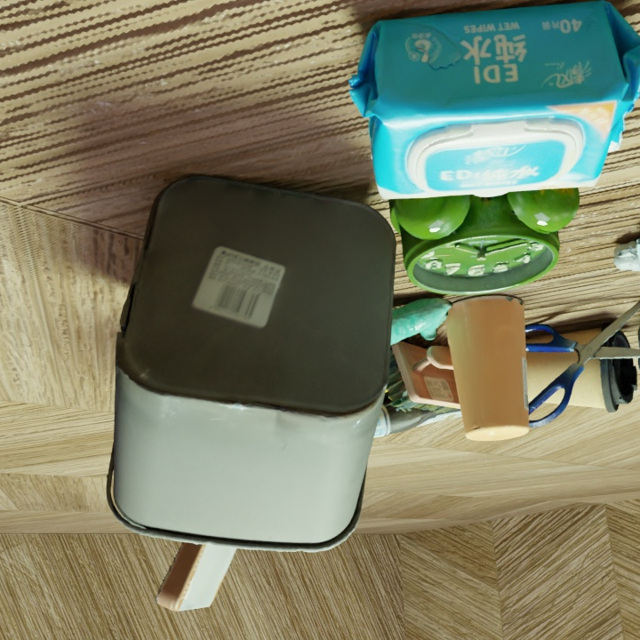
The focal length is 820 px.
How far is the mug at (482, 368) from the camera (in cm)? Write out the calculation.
Edge pixels: (483, 296), (491, 441)
Actual span ≈ 13.5 cm
Span in the image = √((491 - 483)² + (441 - 296)²) = 145 px
Depth = focal length × actual span / span in the image = 820 × 13.5 / 145 = 76.3 cm
